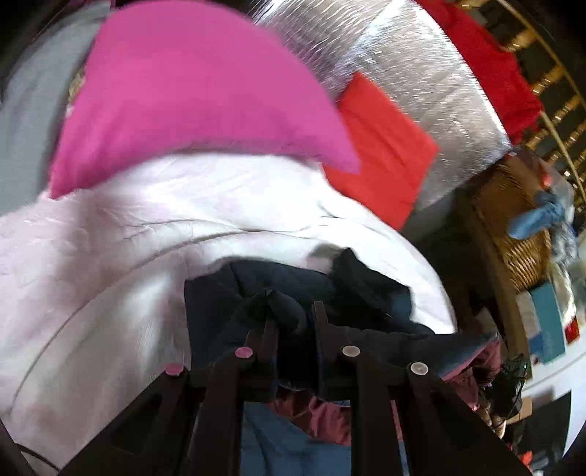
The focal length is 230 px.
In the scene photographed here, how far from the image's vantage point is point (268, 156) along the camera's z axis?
31.1 centimetres

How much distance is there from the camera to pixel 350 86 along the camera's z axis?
1.730 feet

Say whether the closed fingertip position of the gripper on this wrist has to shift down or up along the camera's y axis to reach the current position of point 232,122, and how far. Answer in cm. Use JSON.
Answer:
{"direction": "up", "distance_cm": 16.2}

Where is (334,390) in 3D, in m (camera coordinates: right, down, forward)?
(0.014, 0.049, 0.066)

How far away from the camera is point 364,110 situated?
539mm

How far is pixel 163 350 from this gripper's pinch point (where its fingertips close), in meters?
0.133

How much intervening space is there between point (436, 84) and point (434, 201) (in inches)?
20.20

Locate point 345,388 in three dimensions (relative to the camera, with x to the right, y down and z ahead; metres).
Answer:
(0.018, 0.048, 0.066)

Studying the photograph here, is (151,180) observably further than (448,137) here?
No

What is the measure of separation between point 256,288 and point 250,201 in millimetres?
147

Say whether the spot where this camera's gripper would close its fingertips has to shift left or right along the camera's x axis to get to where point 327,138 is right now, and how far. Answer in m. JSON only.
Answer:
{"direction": "right", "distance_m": 0.051}

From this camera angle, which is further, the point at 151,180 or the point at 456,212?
the point at 456,212

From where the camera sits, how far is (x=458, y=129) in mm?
559

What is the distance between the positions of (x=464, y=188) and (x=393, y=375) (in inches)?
39.11

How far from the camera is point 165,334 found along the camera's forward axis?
17.3cm

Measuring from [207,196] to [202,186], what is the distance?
0.050 ft

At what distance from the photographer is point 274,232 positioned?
1.044 ft

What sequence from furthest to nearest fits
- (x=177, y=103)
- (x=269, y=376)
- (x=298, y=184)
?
(x=298, y=184)
(x=177, y=103)
(x=269, y=376)

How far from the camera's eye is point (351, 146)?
345 millimetres

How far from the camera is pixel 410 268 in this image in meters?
0.546

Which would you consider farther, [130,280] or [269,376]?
[130,280]

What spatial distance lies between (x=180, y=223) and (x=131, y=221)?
0.062 meters

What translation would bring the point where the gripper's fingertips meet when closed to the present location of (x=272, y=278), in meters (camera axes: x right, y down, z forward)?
(-0.020, -0.007, 0.096)

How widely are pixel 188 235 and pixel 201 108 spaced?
0.142 meters

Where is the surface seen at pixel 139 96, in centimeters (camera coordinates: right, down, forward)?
(-12.8, -12.9, 12.1)

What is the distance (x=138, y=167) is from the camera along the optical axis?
221 mm

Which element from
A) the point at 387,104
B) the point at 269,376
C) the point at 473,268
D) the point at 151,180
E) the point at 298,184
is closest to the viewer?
the point at 269,376
